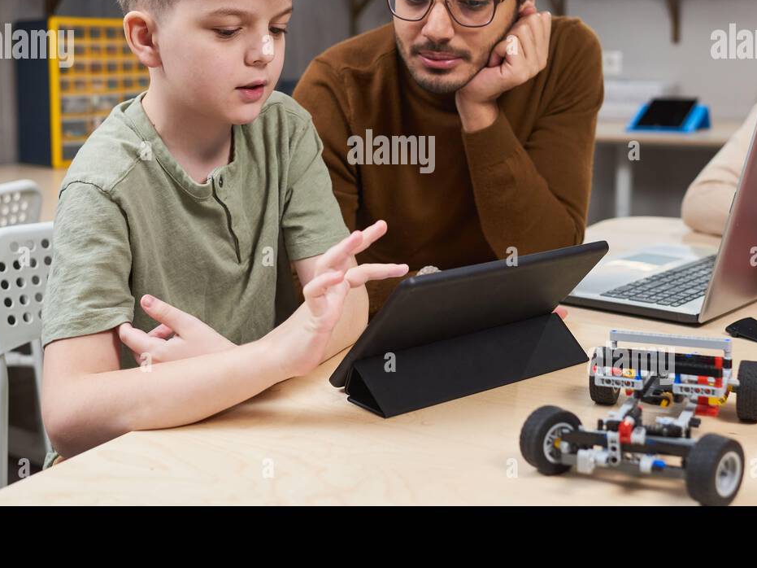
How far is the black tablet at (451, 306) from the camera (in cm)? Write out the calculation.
Edges: (357, 339), (607, 249)
True size ≈ 23.3 cm
Size in the image = √((607 - 357)² + (339 - 249)²) = 266 px
Focal length ≈ 940 px
Depth = focal length × true size / size in the image = 940 × 23.3 / 266 = 82.3 cm
